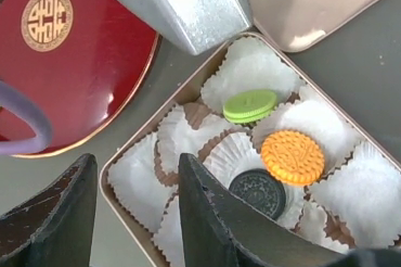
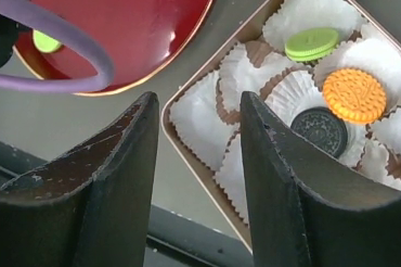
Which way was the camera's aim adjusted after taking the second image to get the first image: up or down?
up

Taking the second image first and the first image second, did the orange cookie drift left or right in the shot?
left

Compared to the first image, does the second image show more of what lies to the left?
yes

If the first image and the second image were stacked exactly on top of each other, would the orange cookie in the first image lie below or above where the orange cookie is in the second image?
below

